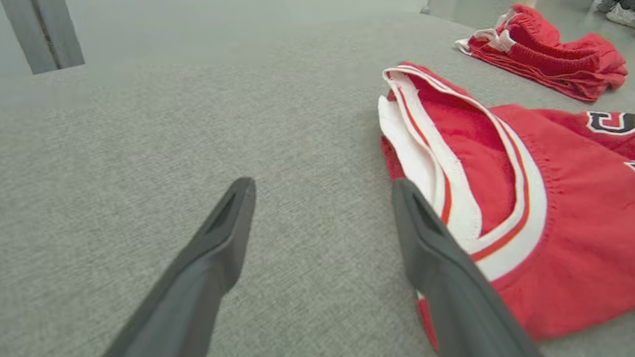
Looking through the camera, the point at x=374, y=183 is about 19.8 centimetres away.
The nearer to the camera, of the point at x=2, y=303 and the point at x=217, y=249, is the point at x=217, y=249.
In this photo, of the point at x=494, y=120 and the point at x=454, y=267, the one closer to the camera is the point at x=454, y=267.
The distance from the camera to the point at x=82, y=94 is 24.2 centimetres.
